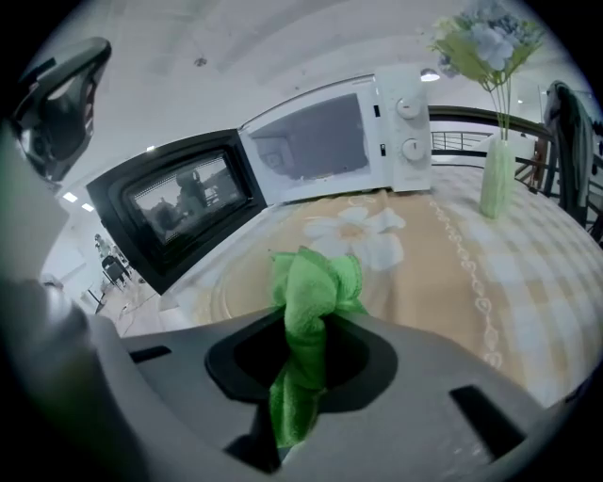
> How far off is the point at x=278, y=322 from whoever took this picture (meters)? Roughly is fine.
Maybe 0.08 m.
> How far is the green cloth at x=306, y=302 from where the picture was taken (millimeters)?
Its depth is about 88 mm.
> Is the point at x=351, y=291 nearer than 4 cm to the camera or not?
Nope.
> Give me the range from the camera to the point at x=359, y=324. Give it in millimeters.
I'd estimate 70 mm.
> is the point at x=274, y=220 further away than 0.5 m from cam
Nope.
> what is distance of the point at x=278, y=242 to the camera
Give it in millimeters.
247 mm or so.
